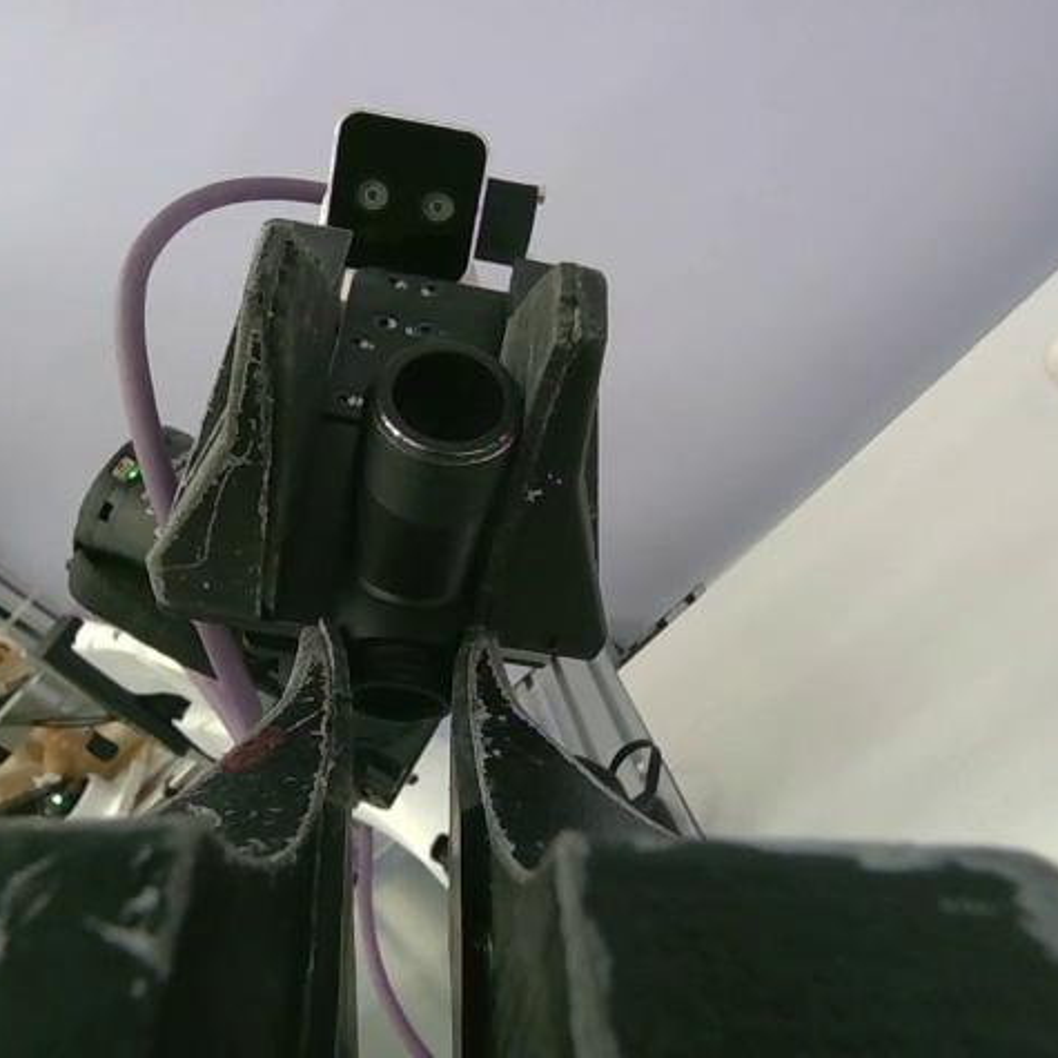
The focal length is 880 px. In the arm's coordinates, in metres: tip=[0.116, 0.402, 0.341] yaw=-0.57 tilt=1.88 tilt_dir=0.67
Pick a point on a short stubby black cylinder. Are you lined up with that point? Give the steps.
Short stubby black cylinder: at (446, 406)
Going straight down, the gripper lands at: (416, 649)
Gap right in the picture ≈ 0.034 m
Gap up in the picture ≈ -0.007 m, ignoring height (the point only appears above the landing spot because of the viewpoint)
Picture right, in the arm's axes = (cos(yaw), sin(yaw)) = (cos(-0.57), sin(-0.57)) = (0.842, -0.540)
Picture up, in the arm's axes = (-sin(yaw), cos(yaw)) = (0.540, 0.842)
Move = gap right * picture right + gap up * picture up = 0.034 * (0.842, -0.540) + (-0.007) * (0.540, 0.842) = (0.025, -0.024) m
New position = tip + move = (0.116, 0.402) + (0.025, -0.024) = (0.141, 0.378) m
Length of the move = sqrt(0.025^2 + (-0.024)^2) = 0.035 m
Lined up (within 0.02 m)? 0.035 >= 0.02, so no
